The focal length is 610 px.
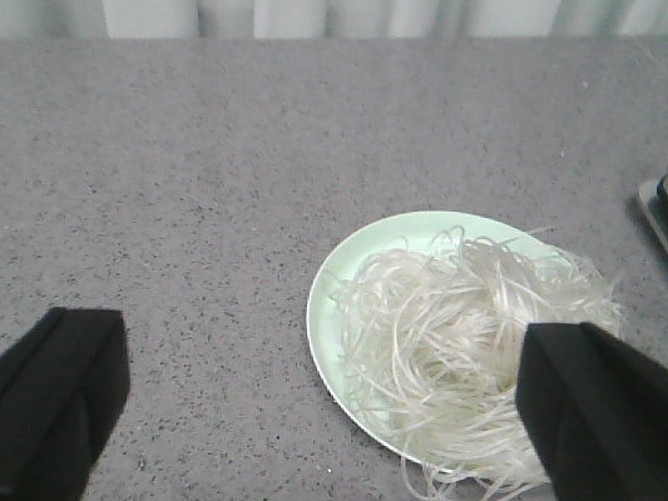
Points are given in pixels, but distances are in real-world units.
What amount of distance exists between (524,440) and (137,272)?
0.835 feet

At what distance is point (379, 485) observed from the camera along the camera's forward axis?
32.3 cm

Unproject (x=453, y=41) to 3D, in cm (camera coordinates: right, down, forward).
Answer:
(12.4, -21.8, 63.4)

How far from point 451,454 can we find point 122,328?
0.771 ft

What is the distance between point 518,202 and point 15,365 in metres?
0.43

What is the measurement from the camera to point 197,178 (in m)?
0.47

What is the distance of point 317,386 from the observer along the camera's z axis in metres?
0.36

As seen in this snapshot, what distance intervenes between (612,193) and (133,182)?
37.1 centimetres

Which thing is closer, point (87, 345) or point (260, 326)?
point (87, 345)

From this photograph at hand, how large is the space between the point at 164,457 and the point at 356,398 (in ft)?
0.34

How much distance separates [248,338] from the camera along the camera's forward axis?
37.6 centimetres

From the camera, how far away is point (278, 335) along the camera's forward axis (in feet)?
1.24

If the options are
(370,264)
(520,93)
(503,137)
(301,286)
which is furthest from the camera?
(520,93)

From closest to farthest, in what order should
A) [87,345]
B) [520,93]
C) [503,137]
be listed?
[87,345] → [503,137] → [520,93]

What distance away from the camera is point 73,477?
0.08 m

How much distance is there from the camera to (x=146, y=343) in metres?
0.37

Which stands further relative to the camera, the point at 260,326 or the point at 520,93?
the point at 520,93

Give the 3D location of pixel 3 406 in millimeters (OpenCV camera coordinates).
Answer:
(-42, 20, 80)

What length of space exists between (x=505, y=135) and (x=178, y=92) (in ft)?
0.95

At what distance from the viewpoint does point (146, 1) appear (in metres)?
0.58

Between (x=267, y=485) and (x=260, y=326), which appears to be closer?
(x=267, y=485)

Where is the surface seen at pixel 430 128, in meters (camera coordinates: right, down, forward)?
(0.084, -0.106, 0.530)

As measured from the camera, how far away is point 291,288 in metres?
0.40
